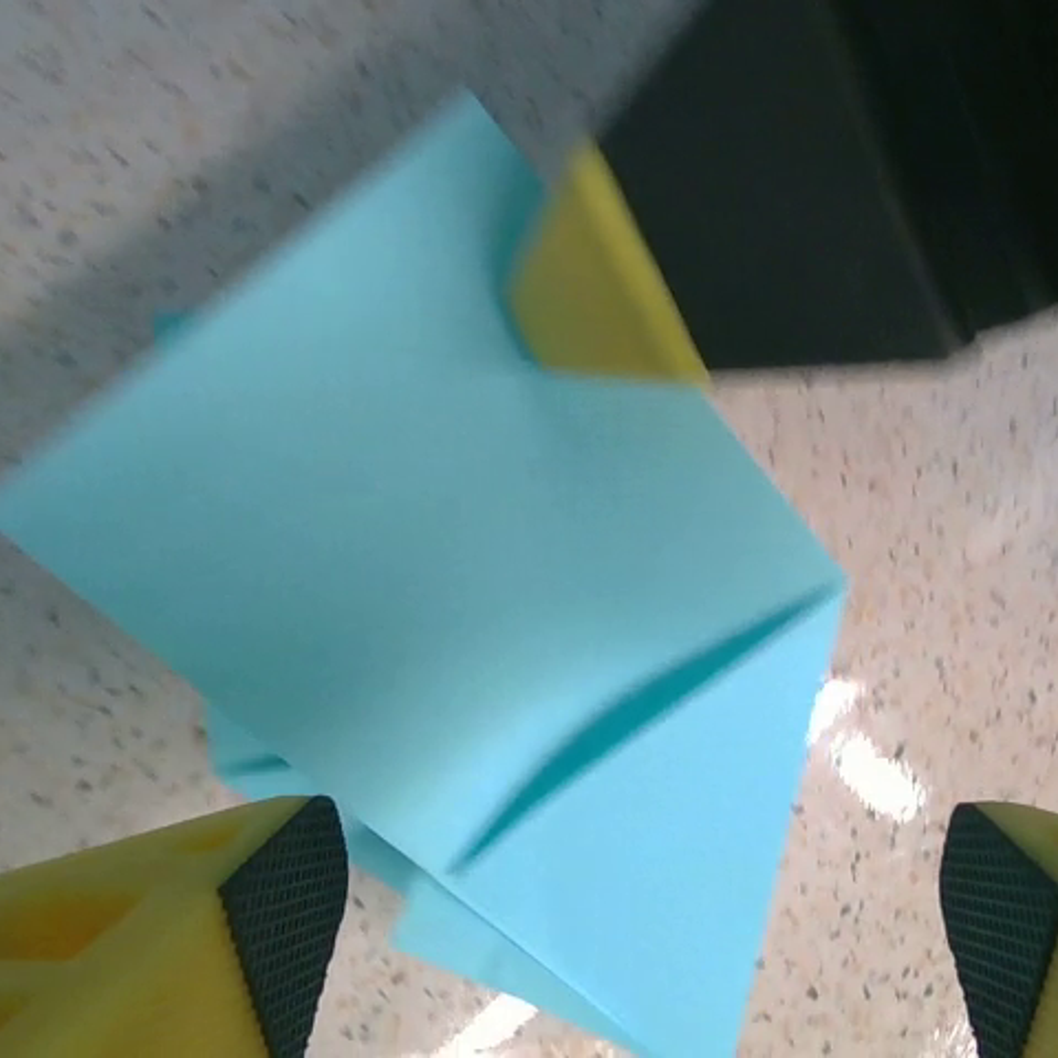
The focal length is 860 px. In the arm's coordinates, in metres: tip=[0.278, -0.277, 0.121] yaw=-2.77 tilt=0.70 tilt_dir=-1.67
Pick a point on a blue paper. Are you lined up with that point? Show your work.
Blue paper: at (490, 600)
Going straight down, the gripper lands at: (513, 764)
Offset right in the image ≈ -0.007 m
Offset up in the image ≈ 0.029 m
Image right, in the arm's axes = (cos(yaw), sin(yaw)) = (cos(-2.77), sin(-2.77)) = (-0.932, -0.363)
Image up, in the arm's axes = (-sin(yaw), cos(yaw)) = (0.363, -0.932)
Move = offset right · image right + offset up · image up = -0.007 · (-0.932, -0.363) + 0.029 · (0.363, -0.932) = (0.017, -0.024) m
Goal = tip + move = (0.278, -0.277) + (0.017, -0.024) = (0.295, -0.301) m
Distance to move = √(0.017² + (-0.024)²) = 0.029 m
Lined up (within 0.02 m)? 0.029 ≥ 0.02, so no
